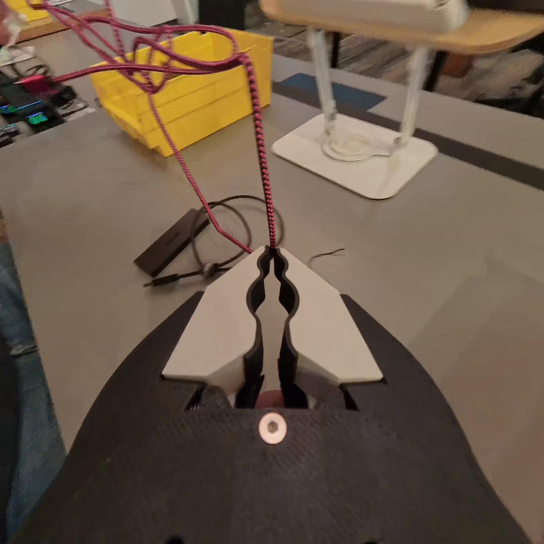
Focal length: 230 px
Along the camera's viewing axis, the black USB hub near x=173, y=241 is 0.29 m out.
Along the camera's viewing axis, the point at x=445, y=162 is 0.34 m out.
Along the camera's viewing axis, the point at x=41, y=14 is 1.25 m out.
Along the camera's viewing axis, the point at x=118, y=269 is 0.29 m out.
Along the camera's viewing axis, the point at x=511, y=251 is 0.25 m out.
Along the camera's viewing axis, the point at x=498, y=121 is 0.38 m out.
